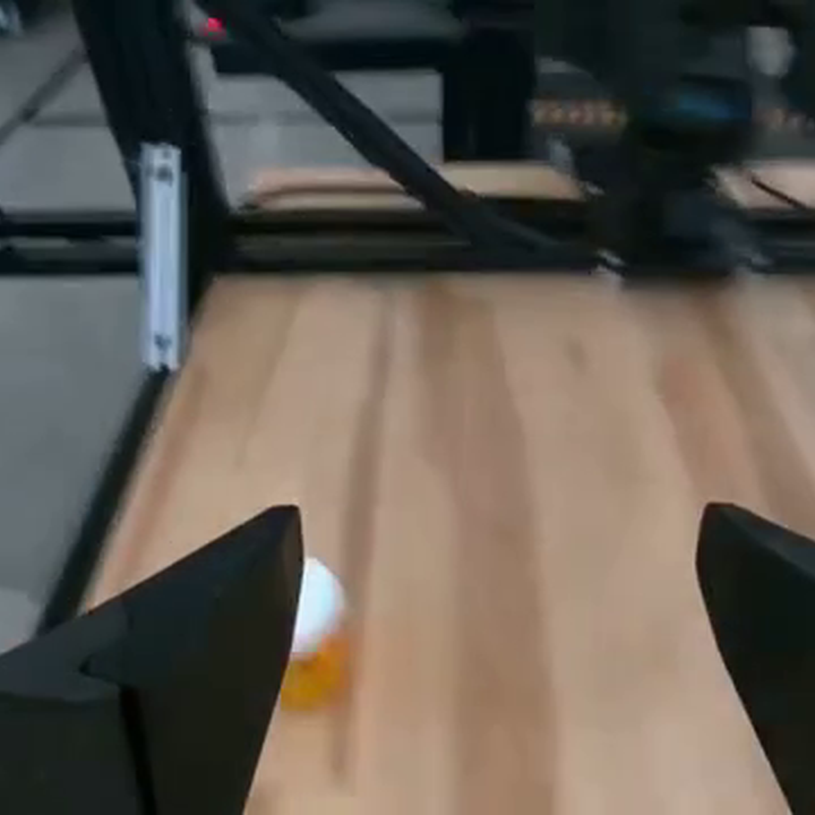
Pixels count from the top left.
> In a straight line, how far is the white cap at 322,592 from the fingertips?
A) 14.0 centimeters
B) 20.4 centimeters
B)
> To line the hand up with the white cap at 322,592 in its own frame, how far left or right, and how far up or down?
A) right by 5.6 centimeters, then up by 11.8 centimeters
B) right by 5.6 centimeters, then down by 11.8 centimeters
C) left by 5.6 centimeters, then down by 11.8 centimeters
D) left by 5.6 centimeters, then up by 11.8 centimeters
C)
